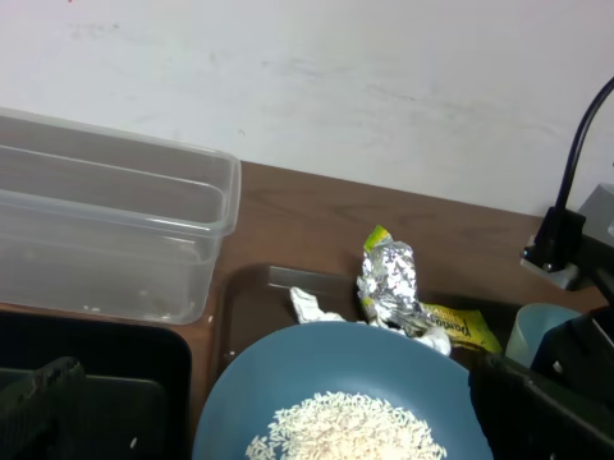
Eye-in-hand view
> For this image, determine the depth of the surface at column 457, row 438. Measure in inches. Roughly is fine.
11 in
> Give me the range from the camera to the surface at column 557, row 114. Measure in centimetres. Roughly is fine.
64 cm
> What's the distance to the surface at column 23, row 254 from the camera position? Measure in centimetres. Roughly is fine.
26 cm
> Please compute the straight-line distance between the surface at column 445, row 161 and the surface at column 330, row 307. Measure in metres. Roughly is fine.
0.38 m
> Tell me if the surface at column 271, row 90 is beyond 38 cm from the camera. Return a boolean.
true
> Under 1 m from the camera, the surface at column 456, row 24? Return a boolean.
true
